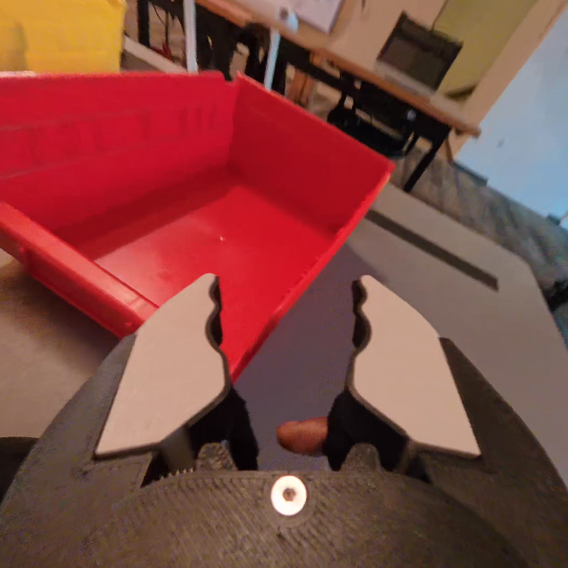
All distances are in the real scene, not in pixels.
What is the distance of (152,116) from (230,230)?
0.12 meters

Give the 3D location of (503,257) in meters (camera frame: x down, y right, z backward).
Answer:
(-0.049, 0.416, -0.544)

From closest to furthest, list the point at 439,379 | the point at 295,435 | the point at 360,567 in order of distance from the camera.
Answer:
1. the point at 360,567
2. the point at 439,379
3. the point at 295,435

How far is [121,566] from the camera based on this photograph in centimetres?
4.1

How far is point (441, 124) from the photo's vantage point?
146.3 centimetres

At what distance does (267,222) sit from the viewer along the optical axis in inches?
13.83

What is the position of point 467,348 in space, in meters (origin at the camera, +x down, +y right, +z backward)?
(0.073, 0.209, -0.322)

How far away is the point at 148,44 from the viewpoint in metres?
1.43

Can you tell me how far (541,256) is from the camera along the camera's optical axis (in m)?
2.83

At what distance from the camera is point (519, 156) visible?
3.71 m

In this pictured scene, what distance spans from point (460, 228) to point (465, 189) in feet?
11.82

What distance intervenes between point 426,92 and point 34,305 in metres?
2.11

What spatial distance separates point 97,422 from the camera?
6.4 cm

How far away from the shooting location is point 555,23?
10.019ft

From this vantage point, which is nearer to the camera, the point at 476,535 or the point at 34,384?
the point at 476,535

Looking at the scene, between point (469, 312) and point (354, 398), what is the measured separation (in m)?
0.38

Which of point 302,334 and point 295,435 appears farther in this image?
point 302,334

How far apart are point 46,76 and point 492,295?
1.760 feet

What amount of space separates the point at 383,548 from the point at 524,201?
520.5cm

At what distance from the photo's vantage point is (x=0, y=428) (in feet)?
0.48

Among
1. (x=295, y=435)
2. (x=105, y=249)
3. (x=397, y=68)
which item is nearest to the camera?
(x=295, y=435)

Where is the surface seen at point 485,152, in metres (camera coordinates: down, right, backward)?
(-1.708, 2.641, -3.825)
